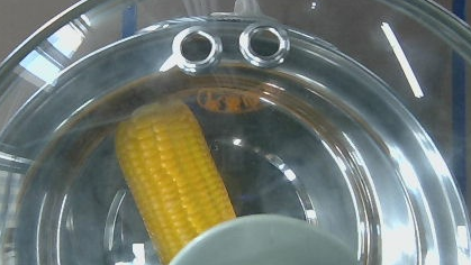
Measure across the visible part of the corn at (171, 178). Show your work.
True size ≈ 4.5 cm
Endpoints: (133, 194), (213, 161)
Size in the image = √((213 - 133)² + (194 - 161)²) = 87 px
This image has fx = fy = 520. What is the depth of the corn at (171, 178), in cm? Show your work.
Distance from the camera = focal length × true size / size in the image = 520 × 4.5 / 87 = 26.9 cm
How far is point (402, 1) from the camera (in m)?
0.211
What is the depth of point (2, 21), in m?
0.361
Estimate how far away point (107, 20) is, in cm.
21.1
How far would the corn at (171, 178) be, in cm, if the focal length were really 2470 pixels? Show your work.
Distance from the camera = focal length × true size / size in the image = 2470 × 4.5 / 87 = 127.8 cm
